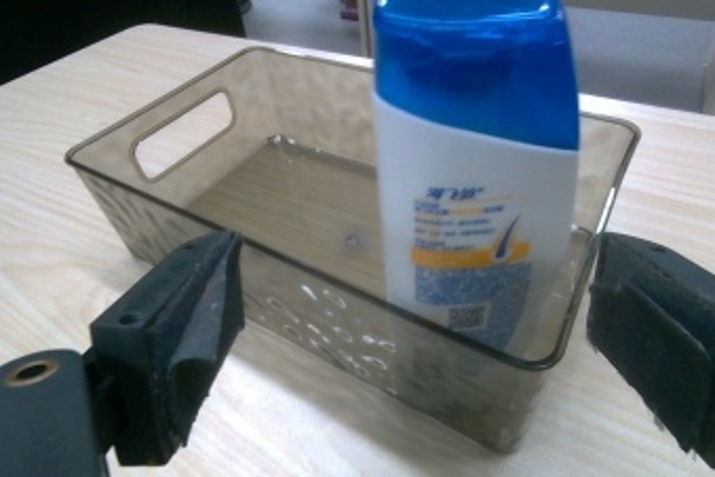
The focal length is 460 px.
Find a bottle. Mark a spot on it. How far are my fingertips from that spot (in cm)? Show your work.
Where the fingertips would meet: pixel (408, 250), depth ≈ 11.2 cm
Bottle: pixel (473, 74), depth ≈ 9.8 cm
Forward = object depth - fingertip depth = 9.8 - 11.2 = -1.4 cm
Right of the fingertips ≈ 1.3 cm
Down from the fingertips ≈ -3.8 cm
Straight-line distance = √(forward² + right² + down²) = √((-1.4)² + 1.3² + (-3.8)²) = 4.3 cm
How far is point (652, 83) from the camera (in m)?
1.481
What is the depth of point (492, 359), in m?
0.143
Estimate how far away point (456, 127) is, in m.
0.107
